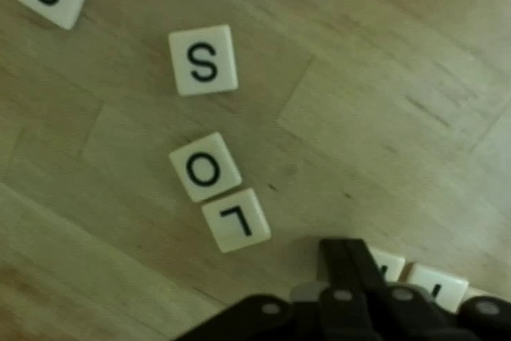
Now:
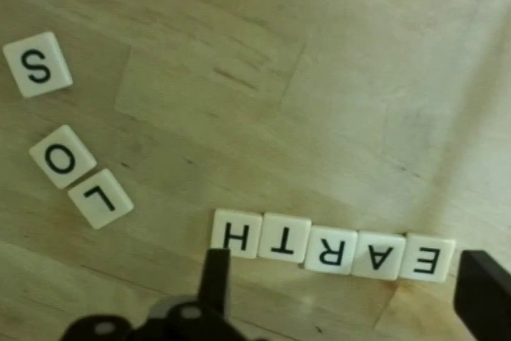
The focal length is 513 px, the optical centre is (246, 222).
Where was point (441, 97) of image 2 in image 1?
out of view
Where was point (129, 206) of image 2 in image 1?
[267, 234]
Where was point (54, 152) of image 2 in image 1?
[198, 161]
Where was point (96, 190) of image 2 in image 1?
[235, 211]
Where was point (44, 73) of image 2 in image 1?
[210, 71]
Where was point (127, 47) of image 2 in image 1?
[310, 56]
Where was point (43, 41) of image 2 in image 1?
[217, 35]
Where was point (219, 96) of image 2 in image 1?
[403, 129]
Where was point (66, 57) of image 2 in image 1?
[237, 57]
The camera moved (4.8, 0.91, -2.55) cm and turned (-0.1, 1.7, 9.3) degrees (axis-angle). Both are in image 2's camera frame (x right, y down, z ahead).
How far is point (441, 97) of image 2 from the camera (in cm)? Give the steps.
In image 1: out of view, so can't triangulate
Depth by eye ≈ 18.0 cm
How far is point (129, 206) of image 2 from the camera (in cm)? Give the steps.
In image 1: (267, 234)
Lens distortion: small
With the camera's turn undone = (267, 234) rotated by (0.1, -1.7, -9.3) degrees = (253, 231)
Parallax in x = 253 − 129 = 124 px
Pixels from centre = 253 − 246 = 7 px
Depth = (focal length × move right − pixels from centre × move ahead) ÷ parallax = (513 × 4.8 − 7 × (-2.55)) ÷ 124 = (2462.4 − (-17.85)) ÷ 124 = 2480.25 ÷ 124 = 20.0 cm
